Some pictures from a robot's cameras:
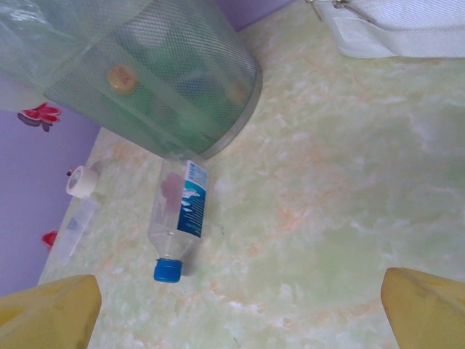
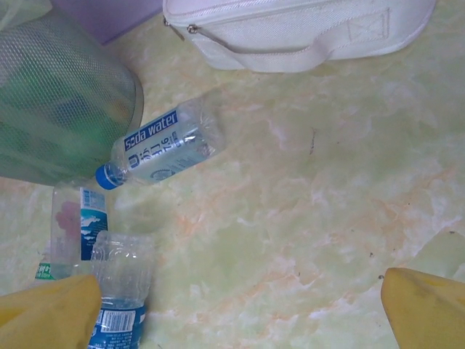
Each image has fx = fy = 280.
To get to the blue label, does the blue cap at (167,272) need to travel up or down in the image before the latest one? up
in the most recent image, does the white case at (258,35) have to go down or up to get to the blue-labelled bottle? down
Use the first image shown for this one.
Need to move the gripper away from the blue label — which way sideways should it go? right
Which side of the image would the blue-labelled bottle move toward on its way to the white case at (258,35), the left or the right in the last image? right
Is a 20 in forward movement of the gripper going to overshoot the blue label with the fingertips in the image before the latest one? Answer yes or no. Yes
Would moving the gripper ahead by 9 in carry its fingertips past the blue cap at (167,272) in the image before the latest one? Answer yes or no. Yes
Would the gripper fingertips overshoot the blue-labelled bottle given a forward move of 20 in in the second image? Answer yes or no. Yes
